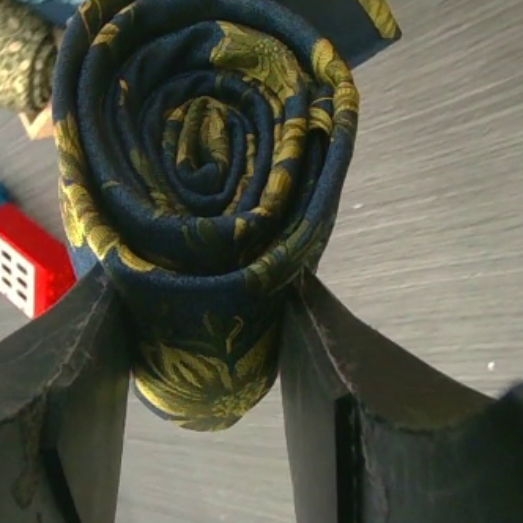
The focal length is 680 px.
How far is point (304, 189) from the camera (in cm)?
12.3
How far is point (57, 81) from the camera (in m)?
0.13
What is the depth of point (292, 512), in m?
0.43
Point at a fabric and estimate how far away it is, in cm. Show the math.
Location: (216, 40)
Opposite edges: (53, 104), (338, 202)
Size in the image = sqrt((338 - 53)^2 + (202 - 104)^2) = 301 px
Real size: about 5.5 cm
Depth = focal length * real size / size in the image = 680 * 5.5 / 301 = 12.4 cm
